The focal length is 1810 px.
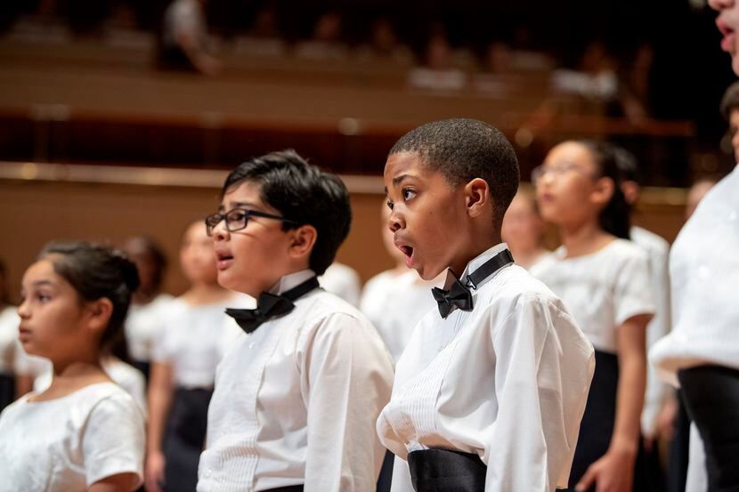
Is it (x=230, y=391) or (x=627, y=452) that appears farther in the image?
(x=627, y=452)

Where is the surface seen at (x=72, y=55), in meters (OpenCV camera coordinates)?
(-2.93, -1.88, 17.87)

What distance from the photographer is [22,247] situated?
45.8ft

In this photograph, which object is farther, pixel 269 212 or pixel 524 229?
pixel 524 229

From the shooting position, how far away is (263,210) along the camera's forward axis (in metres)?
4.51

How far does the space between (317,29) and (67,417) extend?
1586cm

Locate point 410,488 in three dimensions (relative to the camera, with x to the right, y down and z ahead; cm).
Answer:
(8, 50, 371)

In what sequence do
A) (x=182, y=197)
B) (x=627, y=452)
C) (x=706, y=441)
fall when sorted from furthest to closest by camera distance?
(x=182, y=197) > (x=627, y=452) > (x=706, y=441)

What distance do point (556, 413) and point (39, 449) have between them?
1826 mm

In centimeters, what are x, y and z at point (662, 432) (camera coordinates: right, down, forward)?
(138, 88, 848)

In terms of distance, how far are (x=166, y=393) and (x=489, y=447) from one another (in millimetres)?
5435

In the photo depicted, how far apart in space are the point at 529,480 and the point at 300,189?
5.70 feet

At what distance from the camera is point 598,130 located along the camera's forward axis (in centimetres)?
1522

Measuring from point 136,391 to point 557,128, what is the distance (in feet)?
27.1

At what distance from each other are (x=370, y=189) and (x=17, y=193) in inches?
109

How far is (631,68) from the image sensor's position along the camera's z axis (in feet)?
63.4

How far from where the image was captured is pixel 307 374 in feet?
13.6

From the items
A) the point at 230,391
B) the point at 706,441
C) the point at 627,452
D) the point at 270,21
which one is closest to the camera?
the point at 706,441

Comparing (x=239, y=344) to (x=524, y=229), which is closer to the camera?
(x=239, y=344)

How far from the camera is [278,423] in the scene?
4129mm

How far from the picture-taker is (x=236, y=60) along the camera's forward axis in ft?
61.0

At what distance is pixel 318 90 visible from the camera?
17.7m

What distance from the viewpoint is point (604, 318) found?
5.46 metres
